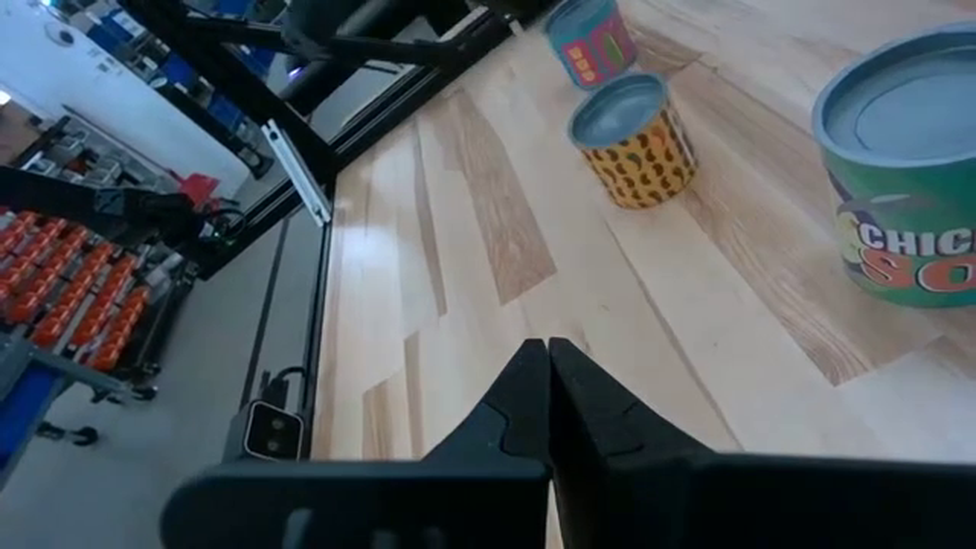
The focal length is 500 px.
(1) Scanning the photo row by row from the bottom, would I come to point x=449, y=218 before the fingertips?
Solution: No.
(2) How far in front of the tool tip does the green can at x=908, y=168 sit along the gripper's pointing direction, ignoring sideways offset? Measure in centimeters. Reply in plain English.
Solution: Measured along the approach axis, the fingertips are short of the green can at x=908, y=168 by 5.8cm.
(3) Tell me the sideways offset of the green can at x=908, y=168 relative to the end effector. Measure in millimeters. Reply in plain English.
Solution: To be in line with the green can at x=908, y=168, the fingertips should slide 117mm to the right.
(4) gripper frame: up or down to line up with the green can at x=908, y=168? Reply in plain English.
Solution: To aim directly at the green can at x=908, y=168, the end effector must shift, in its own frame, up.
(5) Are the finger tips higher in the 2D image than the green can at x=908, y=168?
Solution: No.
